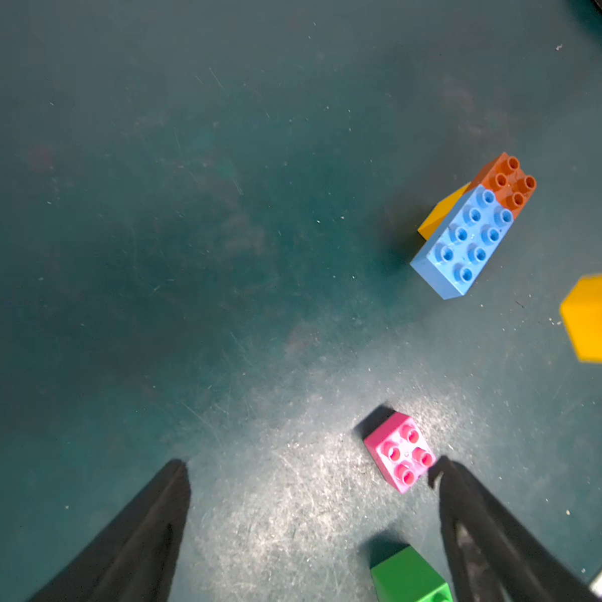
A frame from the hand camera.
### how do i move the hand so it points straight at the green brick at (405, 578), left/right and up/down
Right by 5.4cm, down by 13.9cm

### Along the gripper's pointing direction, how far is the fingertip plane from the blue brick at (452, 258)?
11.4cm

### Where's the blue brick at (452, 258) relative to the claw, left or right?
Right

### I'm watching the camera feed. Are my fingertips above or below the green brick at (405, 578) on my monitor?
Above

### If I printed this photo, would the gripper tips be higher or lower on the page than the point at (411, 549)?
Higher

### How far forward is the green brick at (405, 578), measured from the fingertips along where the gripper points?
4.3cm

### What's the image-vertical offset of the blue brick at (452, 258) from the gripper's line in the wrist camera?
Up by 2.0cm

